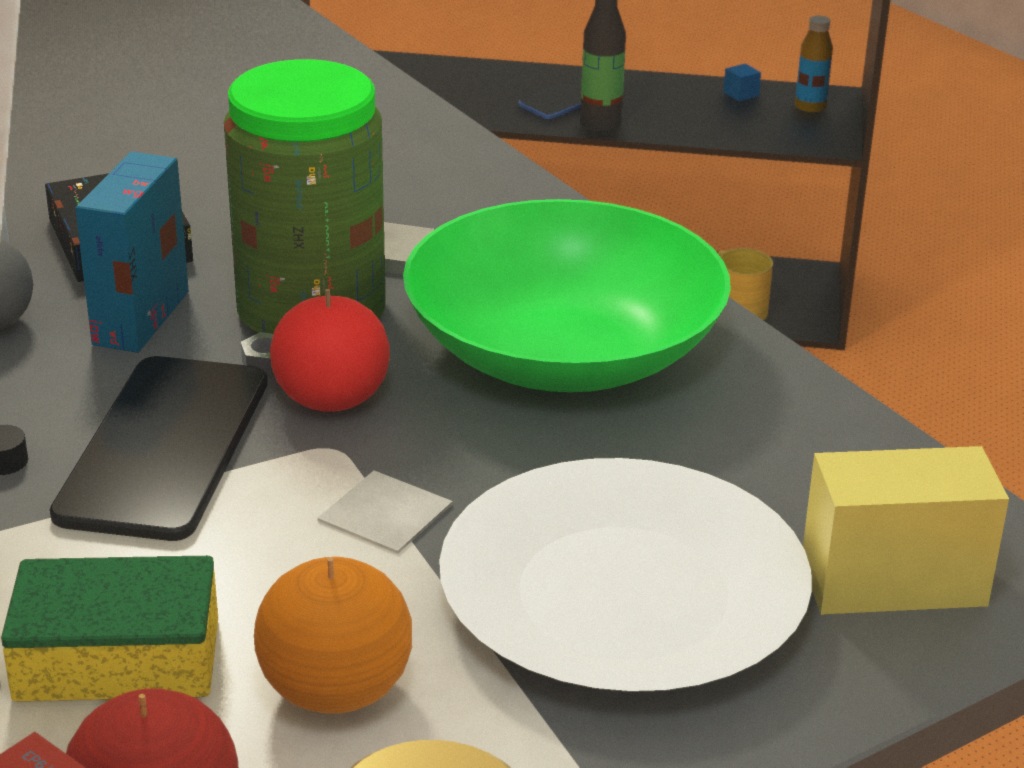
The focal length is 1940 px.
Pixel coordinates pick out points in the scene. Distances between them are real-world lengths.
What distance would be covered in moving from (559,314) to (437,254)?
0.267 ft

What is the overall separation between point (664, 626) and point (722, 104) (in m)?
2.03

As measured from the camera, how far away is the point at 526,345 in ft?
3.71

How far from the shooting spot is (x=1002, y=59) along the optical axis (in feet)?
12.49

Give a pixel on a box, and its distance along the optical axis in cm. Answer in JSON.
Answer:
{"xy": [133, 251], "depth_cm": 109.3}

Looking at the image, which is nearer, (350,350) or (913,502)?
(913,502)

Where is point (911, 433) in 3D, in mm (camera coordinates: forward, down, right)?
(1068, 27, 220)

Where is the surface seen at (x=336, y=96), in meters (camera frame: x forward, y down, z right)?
(1.077, -0.159, -0.097)

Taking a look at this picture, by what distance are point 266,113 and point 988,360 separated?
2.00m

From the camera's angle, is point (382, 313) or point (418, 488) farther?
point (382, 313)

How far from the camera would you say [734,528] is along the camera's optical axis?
97.1 cm

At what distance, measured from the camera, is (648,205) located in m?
3.27

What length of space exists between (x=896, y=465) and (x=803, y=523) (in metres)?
0.08

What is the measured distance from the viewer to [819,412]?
108.4cm

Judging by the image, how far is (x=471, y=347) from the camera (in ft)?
3.43

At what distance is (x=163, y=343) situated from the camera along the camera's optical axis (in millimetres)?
1133

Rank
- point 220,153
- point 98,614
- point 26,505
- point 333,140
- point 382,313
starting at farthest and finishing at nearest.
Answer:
point 220,153 → point 382,313 → point 333,140 → point 26,505 → point 98,614

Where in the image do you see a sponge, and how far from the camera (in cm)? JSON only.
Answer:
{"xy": [110, 627], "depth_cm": 86.0}

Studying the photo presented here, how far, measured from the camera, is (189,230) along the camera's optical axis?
1201mm
